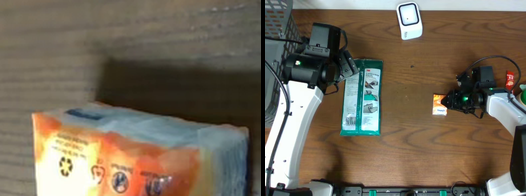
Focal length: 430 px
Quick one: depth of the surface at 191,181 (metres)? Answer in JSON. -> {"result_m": 0.081}
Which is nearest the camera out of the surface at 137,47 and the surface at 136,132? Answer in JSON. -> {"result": "surface at 136,132"}
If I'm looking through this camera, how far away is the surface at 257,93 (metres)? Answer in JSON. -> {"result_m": 0.102}
